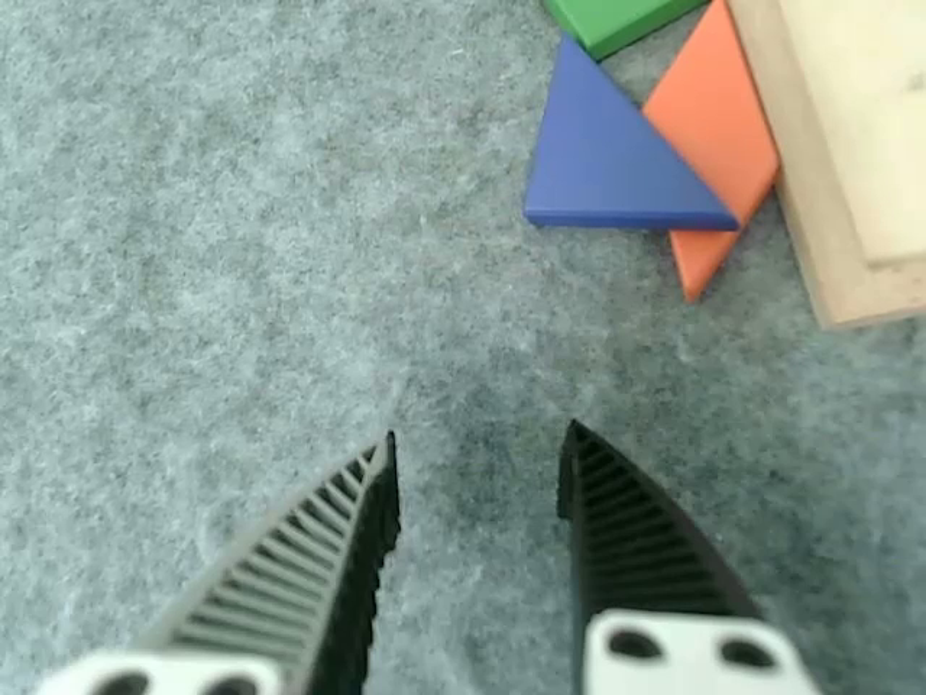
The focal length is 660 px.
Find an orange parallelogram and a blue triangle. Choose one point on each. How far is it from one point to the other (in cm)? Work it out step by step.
Orange parallelogram: at (705, 107), depth ≈ 15.4 cm
Blue triangle: at (605, 173), depth ≈ 15.2 cm
Offset in the image plane ≈ 2.8 cm
Depth offset = 15.4 − 15.2 = 0.2 cm
Total distance = √(offset in the image plane² + depth offset²) = √(2.8² + 0.2²) = 2.8 cm
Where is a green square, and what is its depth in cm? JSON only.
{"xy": [602, 25], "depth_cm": 16.2}
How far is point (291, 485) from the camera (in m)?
0.16
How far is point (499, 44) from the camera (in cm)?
16.9
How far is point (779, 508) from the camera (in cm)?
14.0
